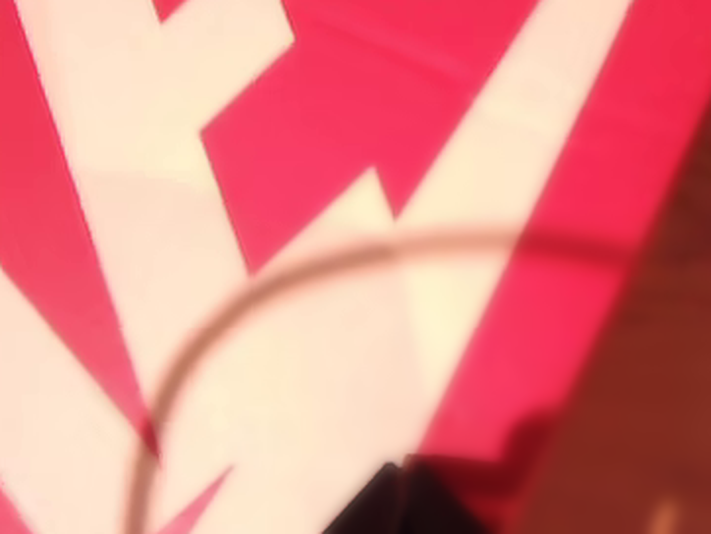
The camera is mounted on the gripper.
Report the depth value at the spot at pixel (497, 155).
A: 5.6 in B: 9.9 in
A: 5.6 in
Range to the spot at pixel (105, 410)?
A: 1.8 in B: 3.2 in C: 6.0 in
C: 6.0 in
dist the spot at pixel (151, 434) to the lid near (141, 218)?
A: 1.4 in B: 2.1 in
A: 1.4 in
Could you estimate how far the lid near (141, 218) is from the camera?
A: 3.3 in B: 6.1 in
B: 6.1 in
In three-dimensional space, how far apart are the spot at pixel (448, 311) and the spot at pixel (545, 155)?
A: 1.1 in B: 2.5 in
A: 1.1 in
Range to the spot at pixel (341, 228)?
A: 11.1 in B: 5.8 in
B: 5.8 in
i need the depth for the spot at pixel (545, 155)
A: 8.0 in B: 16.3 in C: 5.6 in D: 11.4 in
C: 5.6 in
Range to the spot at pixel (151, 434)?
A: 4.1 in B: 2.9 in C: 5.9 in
C: 5.9 in
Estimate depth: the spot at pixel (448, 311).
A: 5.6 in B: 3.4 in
A: 5.6 in
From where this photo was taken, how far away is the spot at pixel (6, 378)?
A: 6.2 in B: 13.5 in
A: 6.2 in
